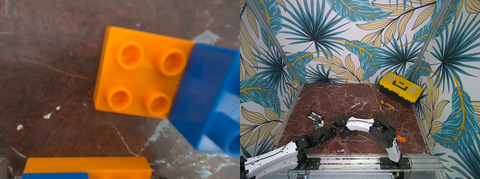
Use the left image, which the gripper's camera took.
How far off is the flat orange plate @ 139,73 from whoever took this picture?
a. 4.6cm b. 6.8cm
b
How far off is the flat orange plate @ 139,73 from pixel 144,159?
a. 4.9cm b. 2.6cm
a
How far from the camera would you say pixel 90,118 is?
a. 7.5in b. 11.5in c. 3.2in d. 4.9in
c
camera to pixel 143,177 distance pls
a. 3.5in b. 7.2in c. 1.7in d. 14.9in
a
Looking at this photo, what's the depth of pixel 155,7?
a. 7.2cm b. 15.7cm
a
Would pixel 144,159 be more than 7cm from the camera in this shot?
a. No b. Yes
b
